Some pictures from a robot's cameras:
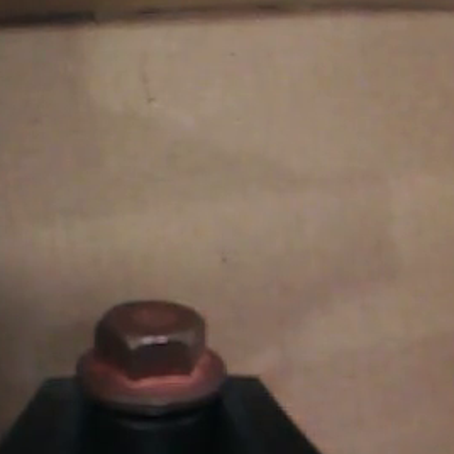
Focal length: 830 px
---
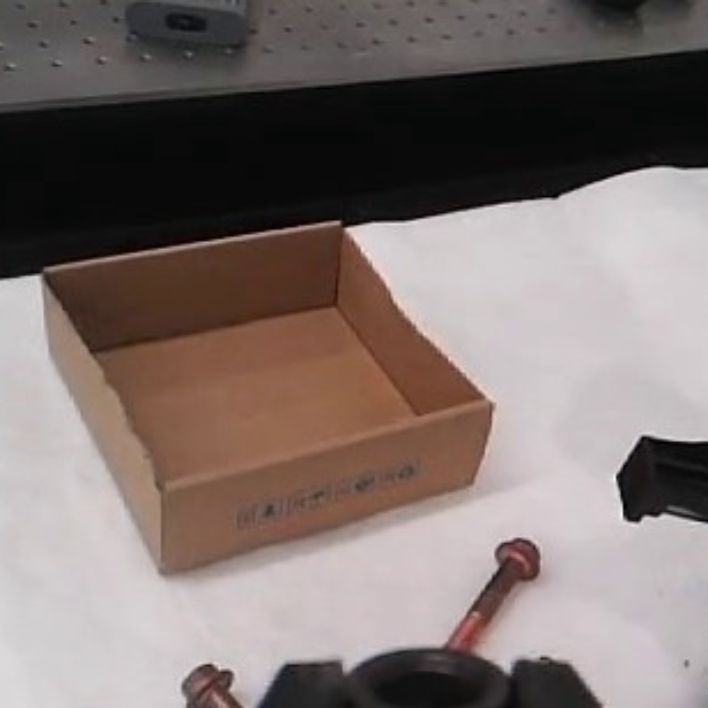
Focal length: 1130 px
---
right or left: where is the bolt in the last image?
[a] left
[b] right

a

